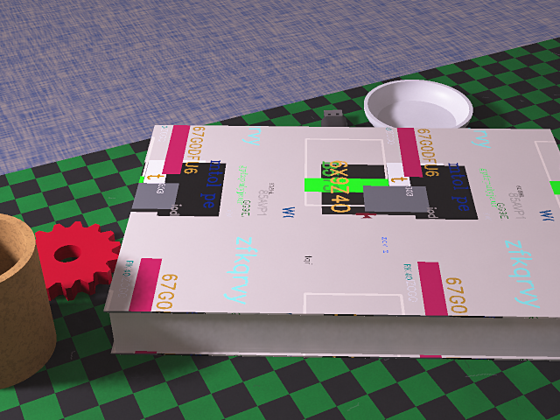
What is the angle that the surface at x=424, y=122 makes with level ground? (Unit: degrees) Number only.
0
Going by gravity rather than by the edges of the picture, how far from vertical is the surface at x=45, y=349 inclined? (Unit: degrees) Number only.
0
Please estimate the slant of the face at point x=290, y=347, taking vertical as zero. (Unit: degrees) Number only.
0
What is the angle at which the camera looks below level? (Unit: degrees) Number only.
37
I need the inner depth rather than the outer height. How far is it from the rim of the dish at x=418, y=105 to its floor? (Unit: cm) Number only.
1.1
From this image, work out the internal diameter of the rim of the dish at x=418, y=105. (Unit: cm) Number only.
6.5
